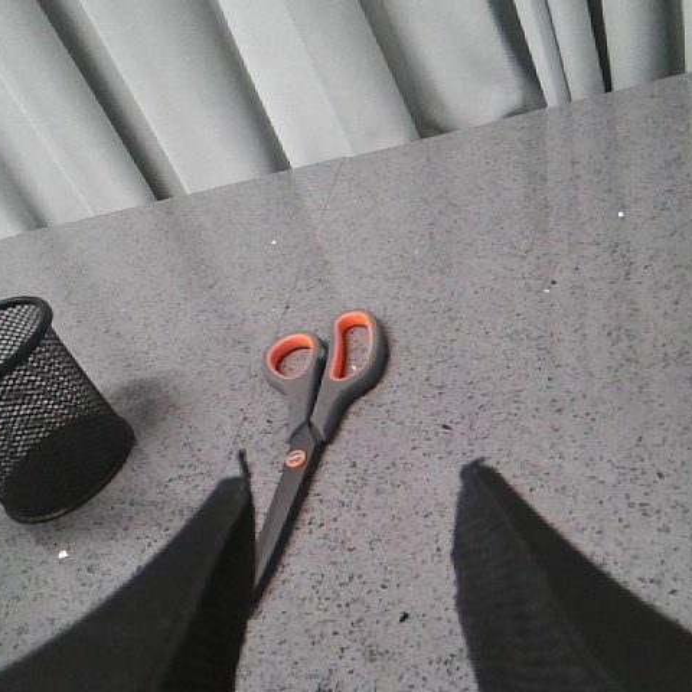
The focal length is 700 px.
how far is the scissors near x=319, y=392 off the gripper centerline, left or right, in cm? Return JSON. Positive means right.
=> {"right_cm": -2}
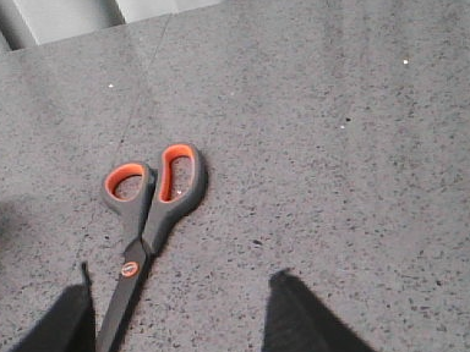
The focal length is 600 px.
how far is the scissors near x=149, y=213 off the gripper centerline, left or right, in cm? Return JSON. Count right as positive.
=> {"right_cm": -2}
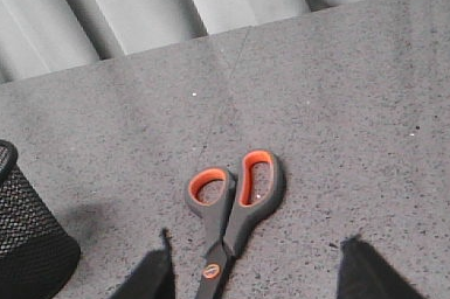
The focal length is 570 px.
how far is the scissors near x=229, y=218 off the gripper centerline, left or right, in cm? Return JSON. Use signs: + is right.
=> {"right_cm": -2}
